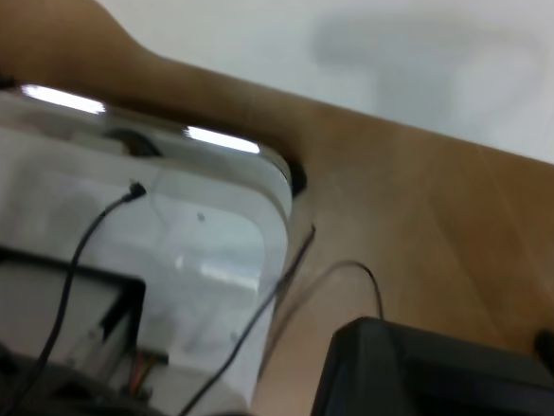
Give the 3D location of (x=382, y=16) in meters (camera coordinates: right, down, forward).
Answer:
(0.068, -0.124, 0.374)

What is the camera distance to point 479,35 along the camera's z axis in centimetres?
37.4

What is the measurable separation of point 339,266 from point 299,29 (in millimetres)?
430

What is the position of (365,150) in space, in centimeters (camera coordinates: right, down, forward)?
(10.8, -7.1, 70.7)

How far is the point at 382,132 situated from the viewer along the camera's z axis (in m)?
0.697

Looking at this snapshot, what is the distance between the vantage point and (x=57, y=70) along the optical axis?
2.192 feet

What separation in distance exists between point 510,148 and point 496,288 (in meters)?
0.401

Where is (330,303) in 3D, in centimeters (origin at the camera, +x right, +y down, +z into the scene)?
(7.2, 12.8, 77.2)

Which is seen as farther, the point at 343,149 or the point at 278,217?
the point at 343,149

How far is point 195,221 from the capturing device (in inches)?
17.02

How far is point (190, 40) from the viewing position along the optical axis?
38.6 cm

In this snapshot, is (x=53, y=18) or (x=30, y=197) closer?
(x=30, y=197)

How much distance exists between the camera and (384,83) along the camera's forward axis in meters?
0.389

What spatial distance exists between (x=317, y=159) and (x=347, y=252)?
13.1cm

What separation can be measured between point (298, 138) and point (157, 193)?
309 mm

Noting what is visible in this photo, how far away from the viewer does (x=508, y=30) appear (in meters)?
0.372

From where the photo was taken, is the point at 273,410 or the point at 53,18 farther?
the point at 273,410

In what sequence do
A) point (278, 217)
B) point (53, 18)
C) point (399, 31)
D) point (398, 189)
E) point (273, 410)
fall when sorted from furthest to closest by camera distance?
point (273, 410)
point (398, 189)
point (53, 18)
point (278, 217)
point (399, 31)

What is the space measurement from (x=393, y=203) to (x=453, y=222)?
0.079 metres

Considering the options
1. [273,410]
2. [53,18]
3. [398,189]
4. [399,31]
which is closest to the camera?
[399,31]

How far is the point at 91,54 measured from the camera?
657 mm

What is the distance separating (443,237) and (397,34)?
411 millimetres

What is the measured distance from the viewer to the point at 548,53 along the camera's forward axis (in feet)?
1.231
